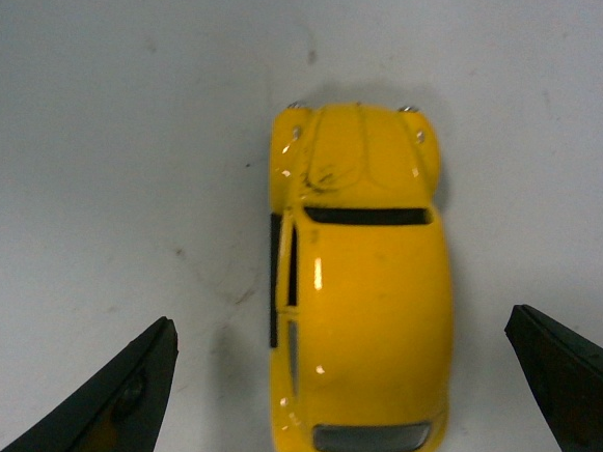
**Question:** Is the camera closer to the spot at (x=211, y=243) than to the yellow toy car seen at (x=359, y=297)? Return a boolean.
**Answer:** false

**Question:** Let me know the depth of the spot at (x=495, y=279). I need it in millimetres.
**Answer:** I'd estimate 136 millimetres.

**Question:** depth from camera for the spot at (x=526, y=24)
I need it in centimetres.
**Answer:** About 15.4 centimetres.

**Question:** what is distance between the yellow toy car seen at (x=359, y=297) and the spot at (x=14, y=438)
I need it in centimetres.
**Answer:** About 10.5 centimetres apart.

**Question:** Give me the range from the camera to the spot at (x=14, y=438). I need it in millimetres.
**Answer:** That's 111 millimetres.

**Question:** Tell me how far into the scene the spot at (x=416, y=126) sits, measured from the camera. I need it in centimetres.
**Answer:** I'd estimate 10.9 centimetres.

